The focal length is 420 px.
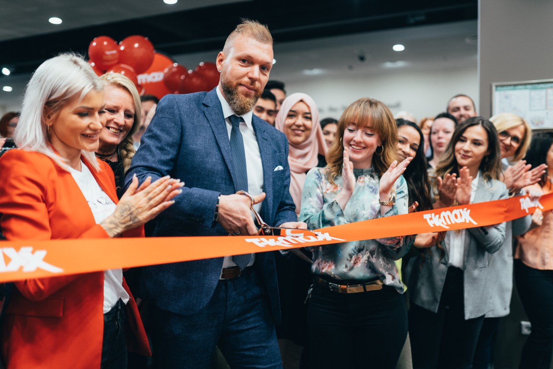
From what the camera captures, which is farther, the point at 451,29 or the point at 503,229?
the point at 451,29

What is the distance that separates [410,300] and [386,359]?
0.89 metres

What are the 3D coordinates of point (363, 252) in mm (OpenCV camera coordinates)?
(416, 322, 2016)

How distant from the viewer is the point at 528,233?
3.17m

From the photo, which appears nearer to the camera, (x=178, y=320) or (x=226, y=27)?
(x=178, y=320)

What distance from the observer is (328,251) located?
2.04m

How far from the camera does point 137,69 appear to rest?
5.30 metres

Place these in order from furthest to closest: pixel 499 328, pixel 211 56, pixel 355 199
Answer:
pixel 211 56 > pixel 499 328 > pixel 355 199

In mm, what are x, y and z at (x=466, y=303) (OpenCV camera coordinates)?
(1157, 722, 2578)

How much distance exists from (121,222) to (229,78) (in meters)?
0.76

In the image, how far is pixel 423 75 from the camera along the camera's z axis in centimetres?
1127

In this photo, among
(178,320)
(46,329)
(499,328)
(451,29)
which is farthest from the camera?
(451,29)

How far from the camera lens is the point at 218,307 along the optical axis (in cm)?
166

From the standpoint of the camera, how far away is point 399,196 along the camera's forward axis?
214 cm

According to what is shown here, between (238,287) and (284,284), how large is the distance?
0.94 meters

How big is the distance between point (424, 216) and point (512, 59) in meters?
2.61

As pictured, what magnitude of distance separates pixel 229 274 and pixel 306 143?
1.80 m

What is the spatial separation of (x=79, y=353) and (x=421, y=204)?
6.97 feet

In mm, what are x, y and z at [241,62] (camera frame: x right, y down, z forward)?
(-144, -503, 1759)

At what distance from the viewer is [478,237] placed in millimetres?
2578

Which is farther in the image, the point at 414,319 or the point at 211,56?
the point at 211,56

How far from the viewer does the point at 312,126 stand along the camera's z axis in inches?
129

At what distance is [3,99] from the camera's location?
47.1 feet
